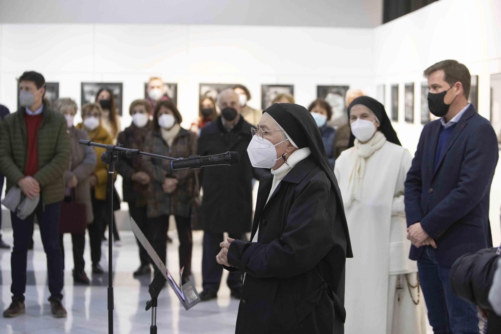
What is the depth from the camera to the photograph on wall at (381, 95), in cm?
1053.9
